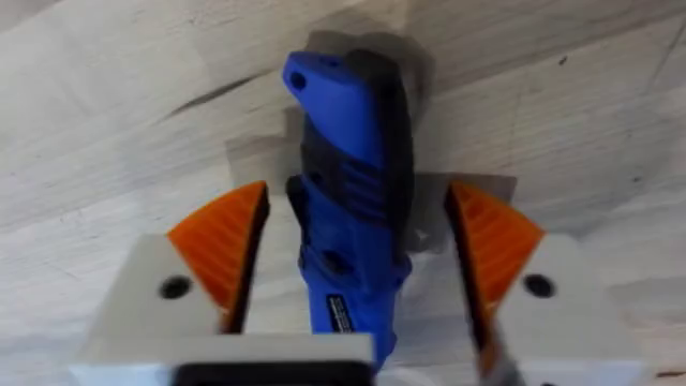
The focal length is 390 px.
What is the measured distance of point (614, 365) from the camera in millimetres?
92

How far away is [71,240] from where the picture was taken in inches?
10.26

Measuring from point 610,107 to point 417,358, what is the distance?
8.08 inches

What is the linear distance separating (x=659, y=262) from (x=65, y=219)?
13.61 inches

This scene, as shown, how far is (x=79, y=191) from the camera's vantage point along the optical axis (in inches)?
9.21

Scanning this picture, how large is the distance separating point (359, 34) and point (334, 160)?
5.2 centimetres

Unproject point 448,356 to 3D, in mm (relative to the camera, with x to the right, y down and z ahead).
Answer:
(71, 119, 275)

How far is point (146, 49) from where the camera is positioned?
17.8 centimetres

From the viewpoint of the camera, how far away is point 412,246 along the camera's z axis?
22.1 cm

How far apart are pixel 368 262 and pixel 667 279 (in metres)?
0.171

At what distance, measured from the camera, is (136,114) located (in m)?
0.198

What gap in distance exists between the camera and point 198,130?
0.198 meters

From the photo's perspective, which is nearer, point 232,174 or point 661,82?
point 661,82

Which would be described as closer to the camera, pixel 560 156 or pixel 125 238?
pixel 560 156

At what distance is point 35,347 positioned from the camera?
349 millimetres

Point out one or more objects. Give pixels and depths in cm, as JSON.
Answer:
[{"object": "screwdriver", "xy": [351, 182], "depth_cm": 13.9}]

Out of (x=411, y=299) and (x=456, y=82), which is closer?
(x=456, y=82)

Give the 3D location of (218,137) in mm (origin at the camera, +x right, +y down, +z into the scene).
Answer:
(-66, -25, 199)
